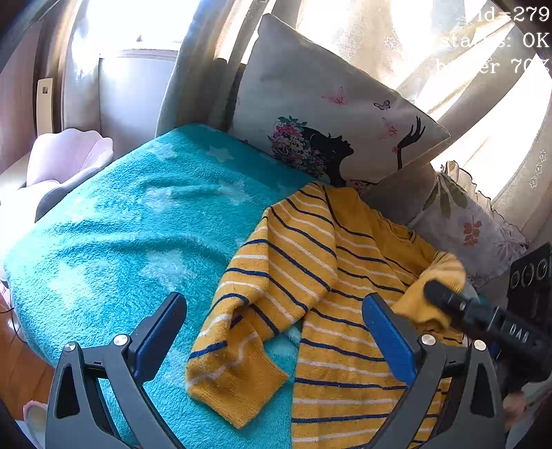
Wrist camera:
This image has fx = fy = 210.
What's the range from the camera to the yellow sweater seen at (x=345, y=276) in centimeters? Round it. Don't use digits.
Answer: Twenty-nine centimetres.
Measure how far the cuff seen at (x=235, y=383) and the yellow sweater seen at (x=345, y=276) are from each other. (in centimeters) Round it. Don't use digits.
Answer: Twenty-one centimetres.
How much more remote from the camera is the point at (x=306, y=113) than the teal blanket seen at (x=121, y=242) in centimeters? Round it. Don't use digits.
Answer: Twelve centimetres.
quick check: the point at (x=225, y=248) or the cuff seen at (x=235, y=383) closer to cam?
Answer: The cuff seen at (x=235, y=383).
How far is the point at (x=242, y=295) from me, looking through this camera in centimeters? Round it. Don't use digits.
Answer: Seventeen centimetres.
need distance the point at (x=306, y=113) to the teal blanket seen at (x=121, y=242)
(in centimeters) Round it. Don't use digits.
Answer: Thirty-three centimetres.
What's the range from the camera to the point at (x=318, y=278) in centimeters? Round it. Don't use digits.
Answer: Twenty-five centimetres.
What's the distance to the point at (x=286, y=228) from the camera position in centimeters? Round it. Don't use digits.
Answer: Thirty centimetres.
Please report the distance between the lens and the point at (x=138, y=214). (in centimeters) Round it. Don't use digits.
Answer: Twenty-three centimetres.
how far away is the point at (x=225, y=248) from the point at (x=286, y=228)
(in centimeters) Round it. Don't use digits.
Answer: Ten centimetres.
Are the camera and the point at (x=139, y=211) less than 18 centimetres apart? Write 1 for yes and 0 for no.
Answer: 0
